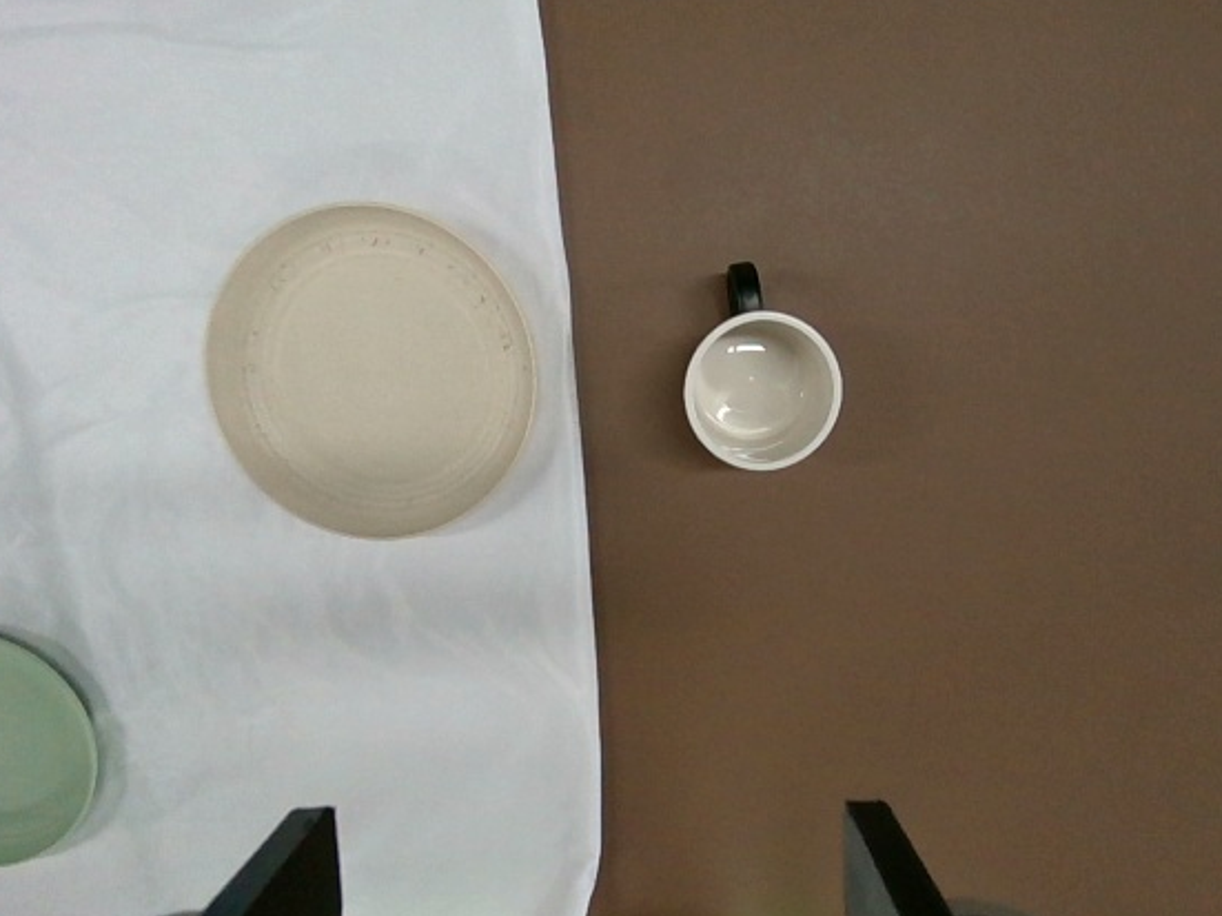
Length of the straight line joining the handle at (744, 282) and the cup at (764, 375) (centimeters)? 7.5
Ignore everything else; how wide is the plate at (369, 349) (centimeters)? 23.1
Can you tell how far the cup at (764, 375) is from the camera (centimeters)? 60.5
